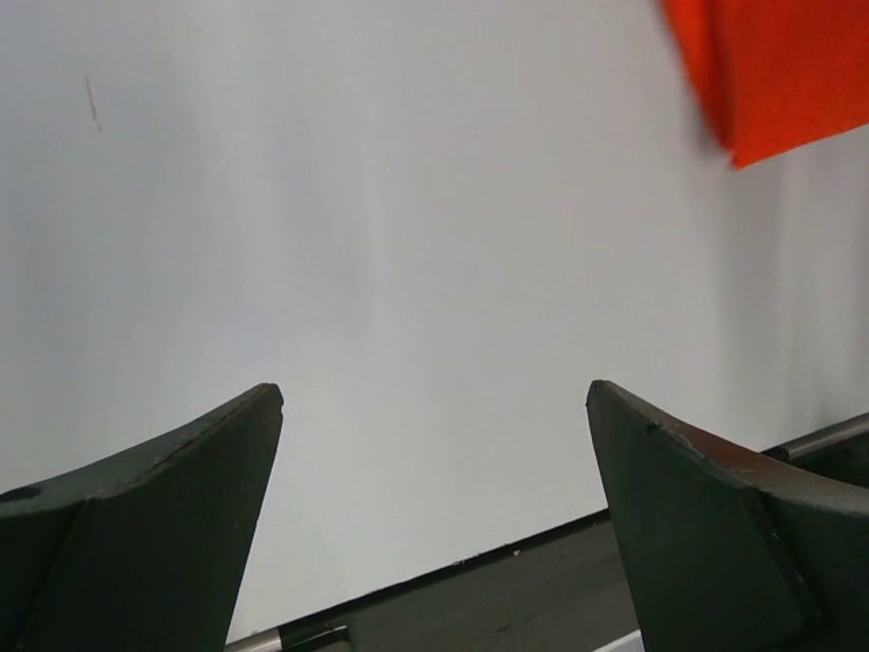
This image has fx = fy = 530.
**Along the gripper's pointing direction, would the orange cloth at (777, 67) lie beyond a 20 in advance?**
No.

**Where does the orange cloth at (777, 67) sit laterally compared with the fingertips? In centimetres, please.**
Roughly 24.8 cm right.

